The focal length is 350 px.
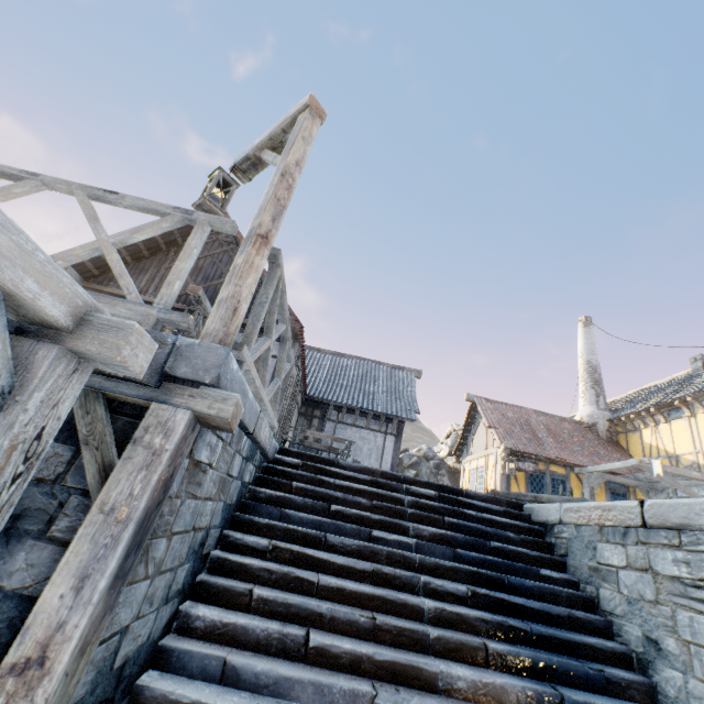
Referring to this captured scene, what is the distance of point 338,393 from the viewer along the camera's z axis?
13727 mm

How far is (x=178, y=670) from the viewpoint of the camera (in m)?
2.69

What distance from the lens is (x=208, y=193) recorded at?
399 centimetres

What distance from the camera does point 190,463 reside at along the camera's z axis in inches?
100.0

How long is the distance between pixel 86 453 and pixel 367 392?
1240 centimetres

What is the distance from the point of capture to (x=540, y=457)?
13.7 m

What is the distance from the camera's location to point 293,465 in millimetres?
5738

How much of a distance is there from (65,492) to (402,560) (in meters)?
3.58

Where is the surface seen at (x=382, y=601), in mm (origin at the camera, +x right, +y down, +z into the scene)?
(312, 2569, 3629)

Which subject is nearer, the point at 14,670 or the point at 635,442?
the point at 14,670

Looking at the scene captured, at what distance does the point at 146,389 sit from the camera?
7.62 feet

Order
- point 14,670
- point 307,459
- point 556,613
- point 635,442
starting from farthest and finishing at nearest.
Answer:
point 635,442, point 307,459, point 556,613, point 14,670

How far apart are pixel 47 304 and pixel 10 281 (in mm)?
181

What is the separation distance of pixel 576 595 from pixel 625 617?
51cm

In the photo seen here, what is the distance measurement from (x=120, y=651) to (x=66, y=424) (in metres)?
1.42

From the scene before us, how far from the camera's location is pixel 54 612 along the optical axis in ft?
5.40

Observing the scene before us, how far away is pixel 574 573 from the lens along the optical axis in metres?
4.67

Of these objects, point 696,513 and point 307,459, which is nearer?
point 696,513

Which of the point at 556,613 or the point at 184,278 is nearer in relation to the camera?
the point at 184,278

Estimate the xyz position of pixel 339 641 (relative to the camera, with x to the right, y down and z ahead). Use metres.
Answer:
(-0.11, 2.53, 3.08)

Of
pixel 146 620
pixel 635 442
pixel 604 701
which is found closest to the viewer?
pixel 146 620

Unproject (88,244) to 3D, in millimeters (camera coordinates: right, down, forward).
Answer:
(-2042, -831, 2729)

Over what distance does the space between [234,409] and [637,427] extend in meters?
19.2
